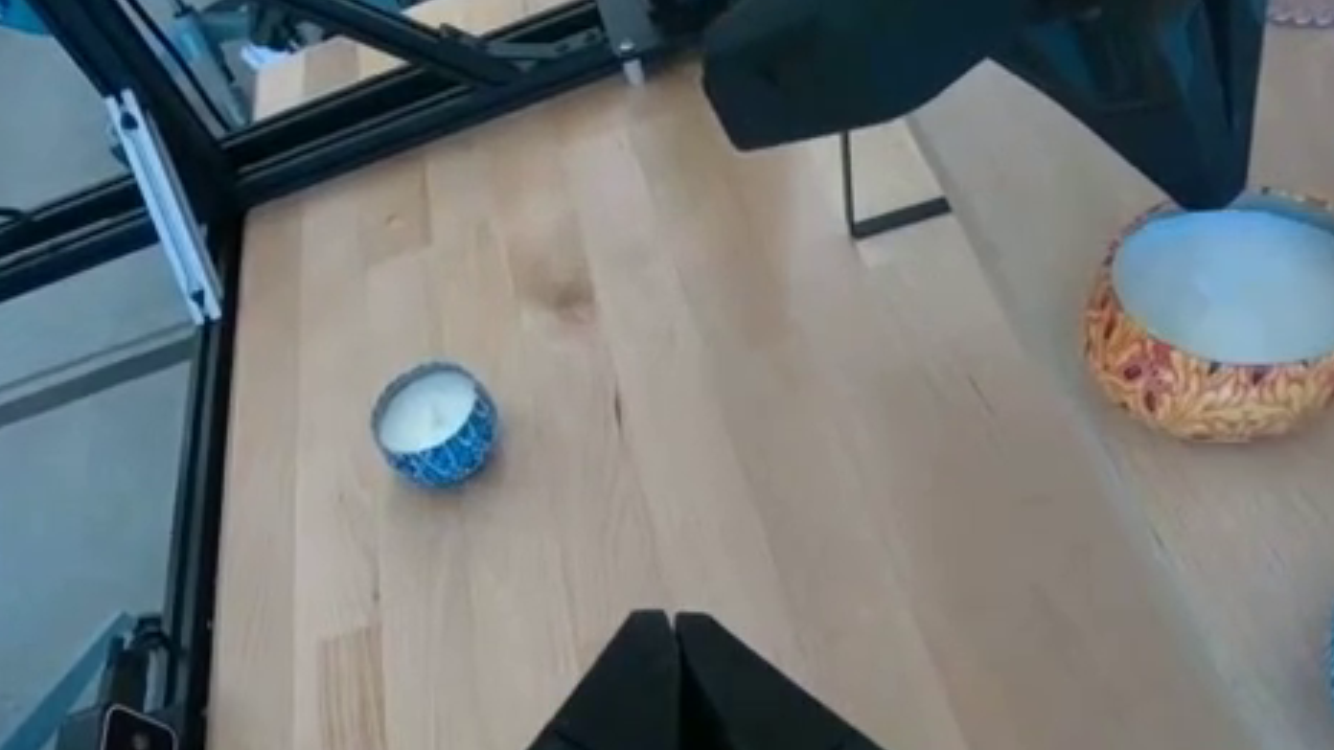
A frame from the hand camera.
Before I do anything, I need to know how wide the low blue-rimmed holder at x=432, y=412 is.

6.0 cm

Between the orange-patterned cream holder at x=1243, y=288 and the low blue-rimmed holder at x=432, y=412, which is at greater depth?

the low blue-rimmed holder

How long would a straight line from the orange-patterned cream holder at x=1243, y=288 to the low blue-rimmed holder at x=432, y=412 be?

34.7 cm

